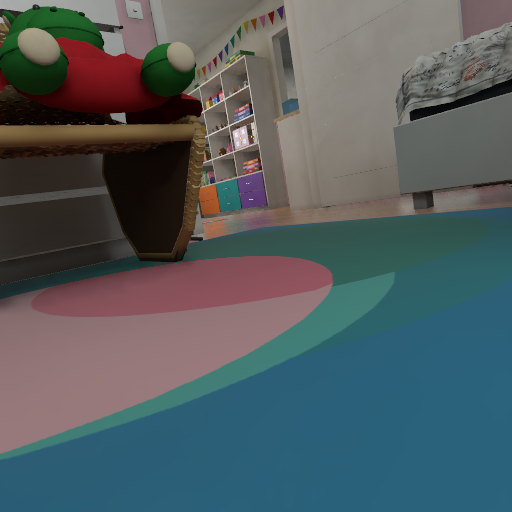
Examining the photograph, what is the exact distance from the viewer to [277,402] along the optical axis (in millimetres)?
219

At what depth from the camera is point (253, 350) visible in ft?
0.990

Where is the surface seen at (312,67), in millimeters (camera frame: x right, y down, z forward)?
(374, -1247, 2525)

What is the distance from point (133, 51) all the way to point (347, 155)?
1.371 m

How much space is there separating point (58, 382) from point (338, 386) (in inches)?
8.71

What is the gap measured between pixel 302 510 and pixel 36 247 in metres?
1.284

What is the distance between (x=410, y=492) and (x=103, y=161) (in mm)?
1251

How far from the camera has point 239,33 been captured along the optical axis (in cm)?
502.8

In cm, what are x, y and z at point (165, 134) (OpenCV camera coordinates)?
(-17.2, -23.1, 72.7)

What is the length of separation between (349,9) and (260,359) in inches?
99.17

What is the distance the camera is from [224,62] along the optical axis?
17.802 ft

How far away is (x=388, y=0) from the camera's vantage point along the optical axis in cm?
203.3

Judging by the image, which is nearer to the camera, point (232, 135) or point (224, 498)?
point (224, 498)

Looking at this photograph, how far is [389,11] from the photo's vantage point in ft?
6.706

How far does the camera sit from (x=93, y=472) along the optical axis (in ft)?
0.602

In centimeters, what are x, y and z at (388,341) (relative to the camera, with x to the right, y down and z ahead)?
(9.6, 6.2, 27.6)

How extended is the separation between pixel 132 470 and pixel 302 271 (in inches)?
16.81

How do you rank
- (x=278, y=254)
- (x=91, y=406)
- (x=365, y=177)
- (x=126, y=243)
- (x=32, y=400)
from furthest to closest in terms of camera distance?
(x=365, y=177) → (x=126, y=243) → (x=278, y=254) → (x=32, y=400) → (x=91, y=406)

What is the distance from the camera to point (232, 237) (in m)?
1.434

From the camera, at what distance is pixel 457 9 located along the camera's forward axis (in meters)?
1.791

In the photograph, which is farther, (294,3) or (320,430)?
(294,3)

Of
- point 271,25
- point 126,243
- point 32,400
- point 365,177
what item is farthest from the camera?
point 271,25

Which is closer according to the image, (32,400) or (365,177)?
(32,400)
